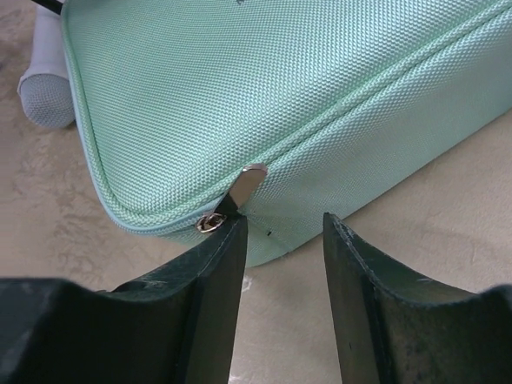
Tell me the gap between the fingertips and the white-and-grey mic-looking cylinder at (43,90). (in m) Digits only.
Answer:
0.268
